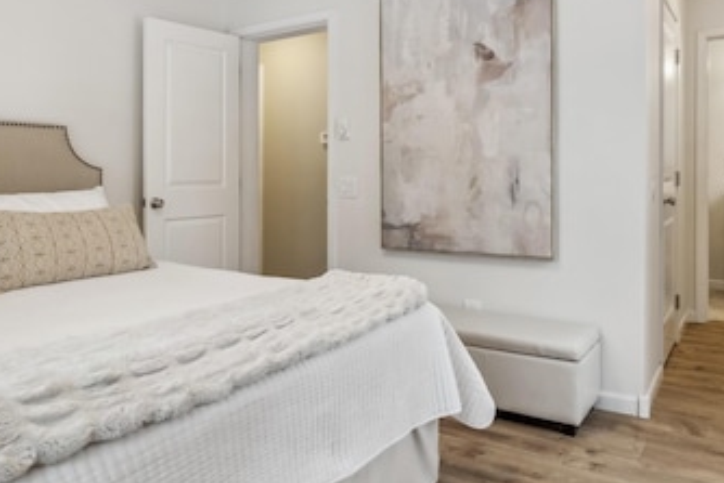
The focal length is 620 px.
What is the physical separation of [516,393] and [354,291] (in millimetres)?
1188

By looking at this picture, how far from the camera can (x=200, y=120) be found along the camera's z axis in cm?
384

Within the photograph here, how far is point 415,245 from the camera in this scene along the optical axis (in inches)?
138

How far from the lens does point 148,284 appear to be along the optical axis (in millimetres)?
2425

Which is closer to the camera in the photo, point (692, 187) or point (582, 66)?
point (582, 66)

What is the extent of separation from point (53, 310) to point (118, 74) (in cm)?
195

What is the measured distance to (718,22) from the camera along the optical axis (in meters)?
4.45

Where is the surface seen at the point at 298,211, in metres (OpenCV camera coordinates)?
(-0.56, -0.27, 5.23)

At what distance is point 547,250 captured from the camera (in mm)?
3114

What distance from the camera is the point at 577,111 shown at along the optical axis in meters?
3.00

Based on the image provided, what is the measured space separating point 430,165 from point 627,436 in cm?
156

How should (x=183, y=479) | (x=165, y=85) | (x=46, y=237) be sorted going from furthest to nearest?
(x=165, y=85) → (x=46, y=237) → (x=183, y=479)

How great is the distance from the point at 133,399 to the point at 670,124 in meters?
3.54

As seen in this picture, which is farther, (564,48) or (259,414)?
(564,48)

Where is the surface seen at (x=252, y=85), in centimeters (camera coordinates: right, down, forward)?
(-77, -109, 421)

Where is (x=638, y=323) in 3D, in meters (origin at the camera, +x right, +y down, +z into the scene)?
(1.24, 0.36, 2.96)

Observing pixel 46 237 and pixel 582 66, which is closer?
pixel 46 237

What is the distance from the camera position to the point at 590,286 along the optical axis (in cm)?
307

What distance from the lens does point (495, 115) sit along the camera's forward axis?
3190 mm

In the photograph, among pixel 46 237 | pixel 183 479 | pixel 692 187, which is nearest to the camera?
pixel 183 479

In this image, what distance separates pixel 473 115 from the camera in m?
3.25

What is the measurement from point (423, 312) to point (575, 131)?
1.43 m

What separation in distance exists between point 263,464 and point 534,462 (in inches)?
58.2
